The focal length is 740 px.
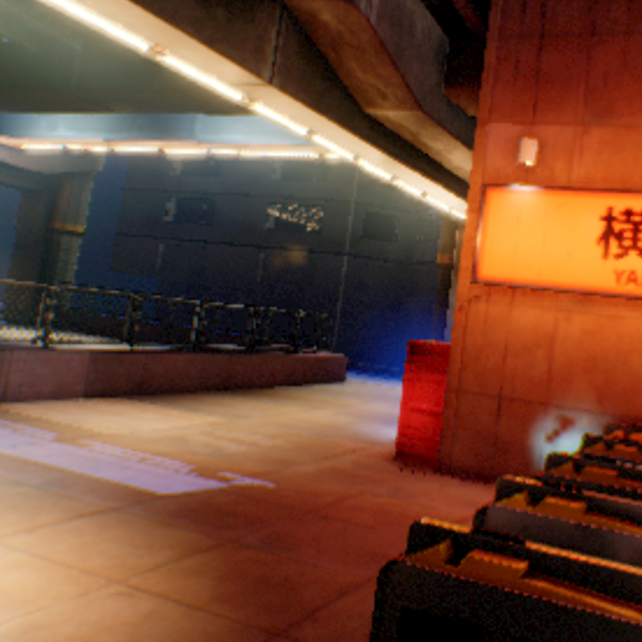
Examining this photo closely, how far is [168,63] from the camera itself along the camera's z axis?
12875 mm

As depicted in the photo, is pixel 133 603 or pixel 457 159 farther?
pixel 457 159

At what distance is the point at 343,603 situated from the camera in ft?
20.9

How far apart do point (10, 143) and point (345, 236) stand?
17007 mm

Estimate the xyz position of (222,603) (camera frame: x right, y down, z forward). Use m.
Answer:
(-0.71, 2.15, 6.20)

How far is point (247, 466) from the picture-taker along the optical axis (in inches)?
441

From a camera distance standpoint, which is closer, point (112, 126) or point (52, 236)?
point (112, 126)

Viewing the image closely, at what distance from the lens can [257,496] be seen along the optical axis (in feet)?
31.3

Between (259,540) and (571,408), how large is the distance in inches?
223

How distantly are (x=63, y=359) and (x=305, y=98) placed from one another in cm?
689

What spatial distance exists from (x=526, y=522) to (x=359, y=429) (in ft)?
33.7

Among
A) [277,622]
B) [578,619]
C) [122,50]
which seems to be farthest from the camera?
[122,50]

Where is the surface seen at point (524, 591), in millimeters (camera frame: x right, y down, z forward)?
(1049, 1351, 3818)

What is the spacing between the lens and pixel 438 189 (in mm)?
20991

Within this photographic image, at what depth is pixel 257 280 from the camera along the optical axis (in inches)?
1741

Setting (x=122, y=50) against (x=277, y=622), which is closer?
(x=277, y=622)

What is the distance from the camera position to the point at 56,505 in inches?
332

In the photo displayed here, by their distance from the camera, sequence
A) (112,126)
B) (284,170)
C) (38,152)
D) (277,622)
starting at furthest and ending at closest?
(284,170) → (38,152) → (112,126) → (277,622)

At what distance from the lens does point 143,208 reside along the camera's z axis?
160 feet

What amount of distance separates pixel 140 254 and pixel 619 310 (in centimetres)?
4108

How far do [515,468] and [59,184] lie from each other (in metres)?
30.7

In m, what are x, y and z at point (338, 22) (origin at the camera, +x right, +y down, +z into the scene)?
(0.35, -5.52, 13.24)

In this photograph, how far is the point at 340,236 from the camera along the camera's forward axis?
136 ft
